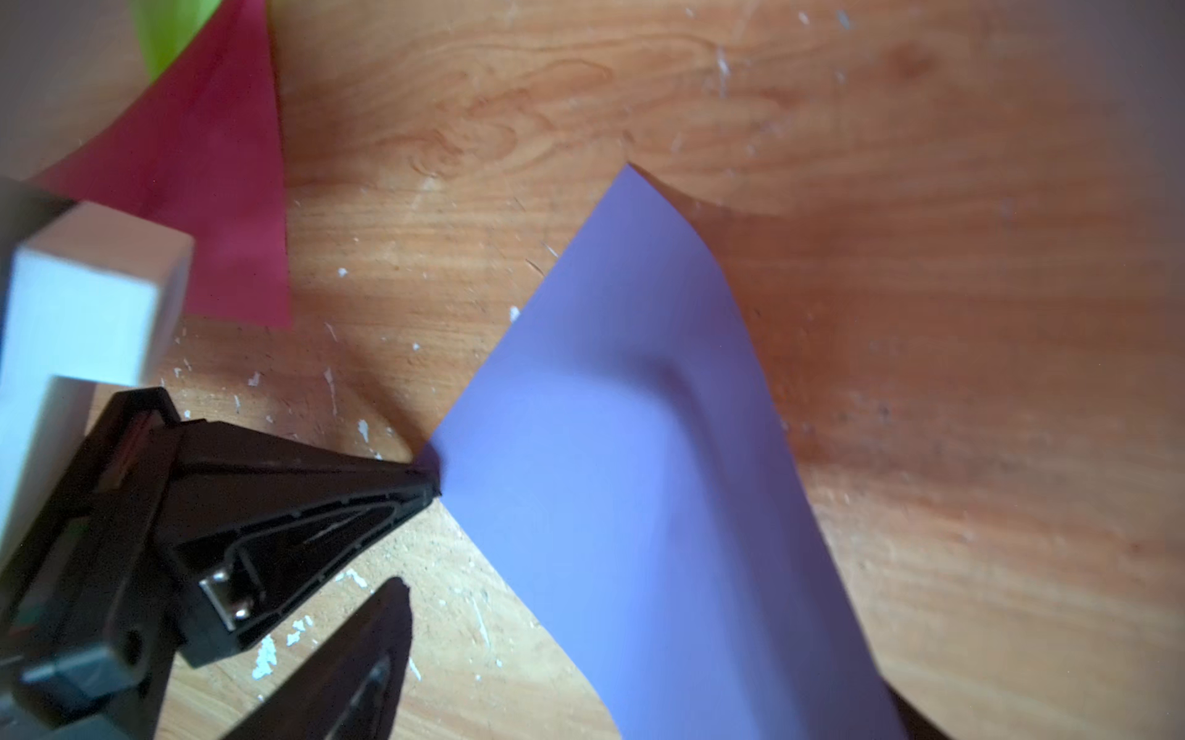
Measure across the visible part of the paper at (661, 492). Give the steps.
Actual span ~ 12.4 cm
Endpoints: (489, 560), (786, 444)
Span in the image = sqrt((786 - 489)**2 + (560 - 444)**2) = 319 px
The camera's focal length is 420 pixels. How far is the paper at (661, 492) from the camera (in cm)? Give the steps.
Depth = focal length * actual span / span in the image = 420 * 12.4 / 319 = 16.3 cm
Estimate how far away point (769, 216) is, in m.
0.123
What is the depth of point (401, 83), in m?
0.160
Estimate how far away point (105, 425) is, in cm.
12.9
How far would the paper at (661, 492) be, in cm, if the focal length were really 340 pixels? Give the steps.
Depth = focal length * actual span / span in the image = 340 * 12.4 / 319 = 13.2 cm
